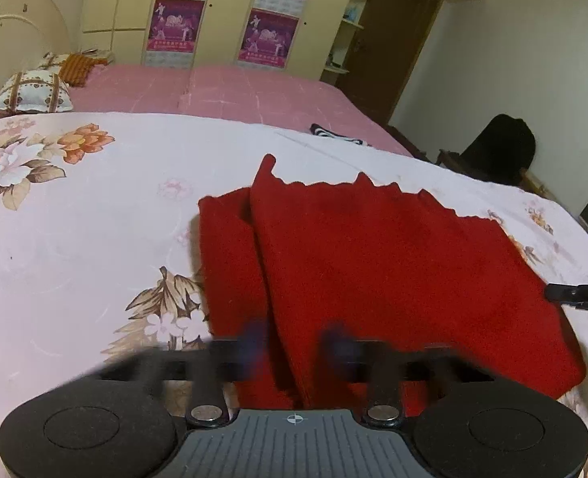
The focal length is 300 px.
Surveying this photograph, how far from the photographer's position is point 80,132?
0.267 metres

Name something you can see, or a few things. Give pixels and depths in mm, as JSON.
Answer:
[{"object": "floral bedsheet", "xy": [94, 225], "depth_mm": 188}]

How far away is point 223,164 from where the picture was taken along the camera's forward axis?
0.293 metres

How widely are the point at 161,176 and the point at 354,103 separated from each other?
10.767 ft

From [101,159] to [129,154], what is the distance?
0.100 feet

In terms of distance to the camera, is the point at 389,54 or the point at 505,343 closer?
the point at 505,343

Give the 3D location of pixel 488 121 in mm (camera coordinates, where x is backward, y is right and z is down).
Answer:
(-2148, 1735, -1079)

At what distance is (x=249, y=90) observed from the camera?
126.8cm

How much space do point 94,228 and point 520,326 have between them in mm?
381

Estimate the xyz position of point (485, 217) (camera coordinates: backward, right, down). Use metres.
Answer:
(-0.418, 0.311, -0.039)

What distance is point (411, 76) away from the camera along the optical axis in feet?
9.785

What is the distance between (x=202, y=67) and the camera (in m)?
1.541

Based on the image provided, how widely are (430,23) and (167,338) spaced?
12.310 ft

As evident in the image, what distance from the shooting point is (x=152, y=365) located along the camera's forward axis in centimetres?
7.6

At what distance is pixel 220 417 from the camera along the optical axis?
0.192 ft

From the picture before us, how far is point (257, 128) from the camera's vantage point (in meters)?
0.381

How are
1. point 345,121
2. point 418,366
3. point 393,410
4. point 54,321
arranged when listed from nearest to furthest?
point 393,410 → point 418,366 → point 54,321 → point 345,121

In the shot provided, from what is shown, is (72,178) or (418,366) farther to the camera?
(72,178)
